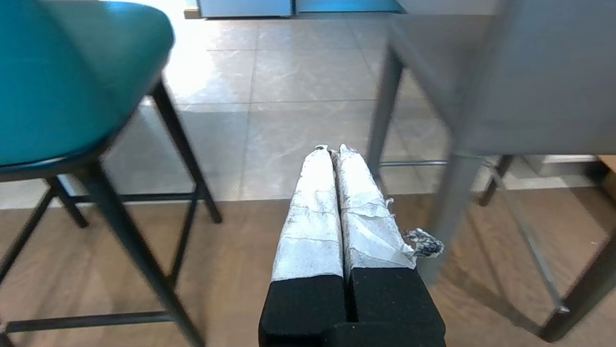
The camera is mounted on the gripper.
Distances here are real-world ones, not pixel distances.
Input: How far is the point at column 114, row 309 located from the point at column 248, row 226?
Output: about 40 centimetres
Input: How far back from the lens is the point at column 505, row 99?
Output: about 37 centimetres
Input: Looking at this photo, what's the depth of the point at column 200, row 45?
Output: about 200 centimetres
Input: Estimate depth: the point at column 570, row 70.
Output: about 35 centimetres
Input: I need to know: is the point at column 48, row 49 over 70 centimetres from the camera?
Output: no
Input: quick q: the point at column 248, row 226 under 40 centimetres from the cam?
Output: no
